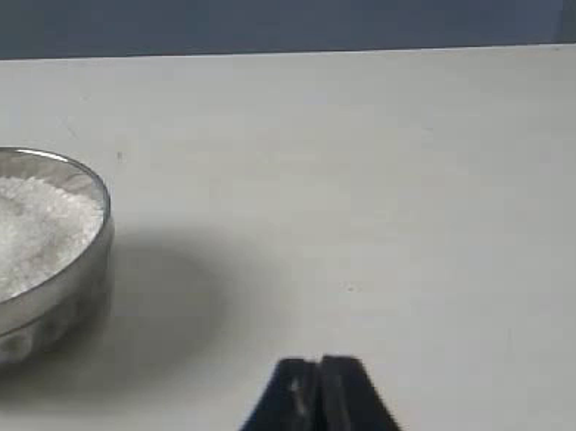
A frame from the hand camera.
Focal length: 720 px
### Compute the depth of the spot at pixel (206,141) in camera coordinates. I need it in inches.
21.3in

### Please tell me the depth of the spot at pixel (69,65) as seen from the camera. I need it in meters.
0.653m

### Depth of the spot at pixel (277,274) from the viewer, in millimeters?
416mm

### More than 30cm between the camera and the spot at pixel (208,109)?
Yes

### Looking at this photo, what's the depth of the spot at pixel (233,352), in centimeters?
36.6cm

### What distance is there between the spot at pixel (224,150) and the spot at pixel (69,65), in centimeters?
20.8cm

